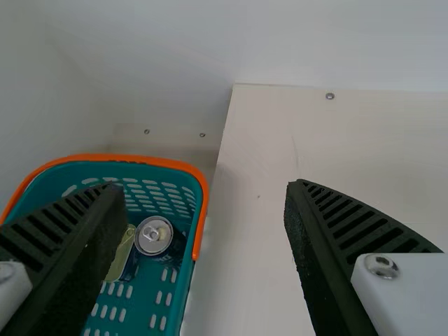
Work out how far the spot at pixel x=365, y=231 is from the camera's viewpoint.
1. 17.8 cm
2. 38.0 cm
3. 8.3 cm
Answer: 3.
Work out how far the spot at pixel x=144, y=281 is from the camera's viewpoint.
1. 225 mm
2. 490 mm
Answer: 2.
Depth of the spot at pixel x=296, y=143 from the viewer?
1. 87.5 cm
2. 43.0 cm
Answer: 2.
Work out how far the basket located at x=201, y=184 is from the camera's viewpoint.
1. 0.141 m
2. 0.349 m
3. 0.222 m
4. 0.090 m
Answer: 2.
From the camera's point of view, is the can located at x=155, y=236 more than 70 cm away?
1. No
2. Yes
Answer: 1.
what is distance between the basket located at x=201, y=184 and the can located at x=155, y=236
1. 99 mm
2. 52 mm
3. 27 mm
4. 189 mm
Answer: 1.
